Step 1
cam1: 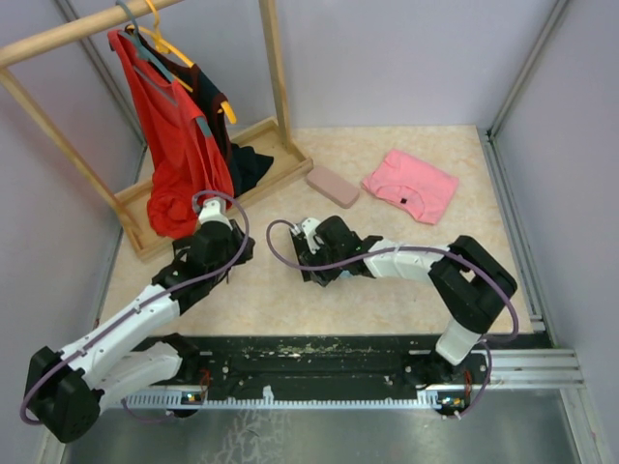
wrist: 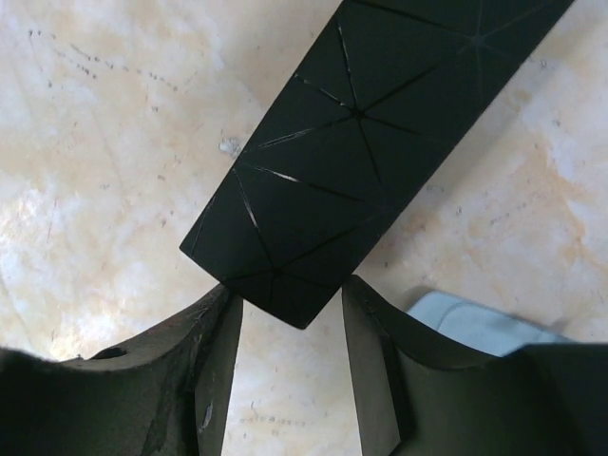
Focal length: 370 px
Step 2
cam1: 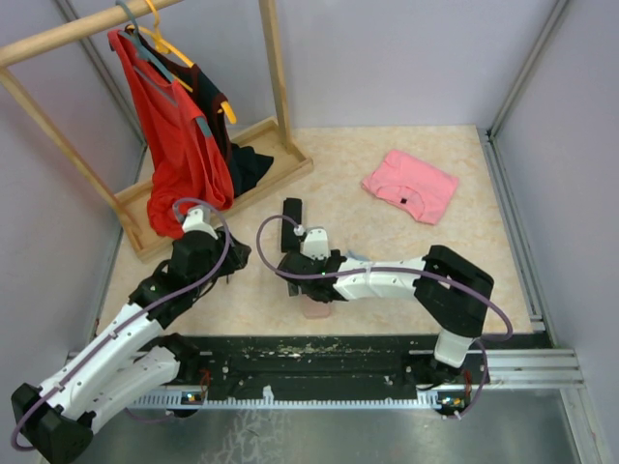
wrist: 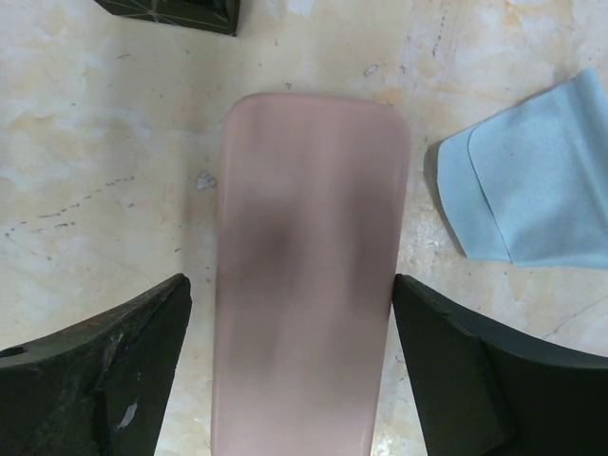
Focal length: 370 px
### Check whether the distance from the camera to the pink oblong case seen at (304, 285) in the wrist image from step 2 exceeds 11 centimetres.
Yes.

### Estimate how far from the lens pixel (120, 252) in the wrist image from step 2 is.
About 17.1 centimetres.

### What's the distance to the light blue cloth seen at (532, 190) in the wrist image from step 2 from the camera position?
About 15.7 centimetres.

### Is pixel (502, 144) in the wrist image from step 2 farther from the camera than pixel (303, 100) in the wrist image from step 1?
Yes.

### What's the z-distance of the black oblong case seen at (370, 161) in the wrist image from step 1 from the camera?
About 11.3 centimetres.

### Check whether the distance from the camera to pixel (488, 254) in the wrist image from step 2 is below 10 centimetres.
No.

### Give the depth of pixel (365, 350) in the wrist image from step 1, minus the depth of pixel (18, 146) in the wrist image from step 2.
-6.6 centimetres.

